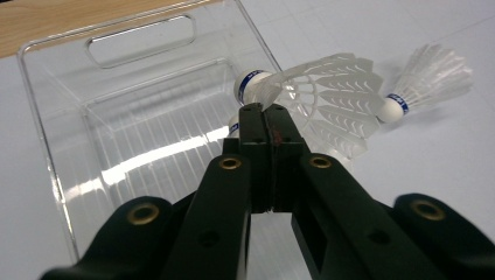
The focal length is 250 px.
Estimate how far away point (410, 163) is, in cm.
25.0
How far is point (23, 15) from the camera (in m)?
0.283
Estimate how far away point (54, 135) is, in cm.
22.1
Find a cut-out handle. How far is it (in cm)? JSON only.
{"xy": [123, 47], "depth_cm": 26.1}
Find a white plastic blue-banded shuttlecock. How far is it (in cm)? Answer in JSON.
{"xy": [436, 79], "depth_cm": 23.5}
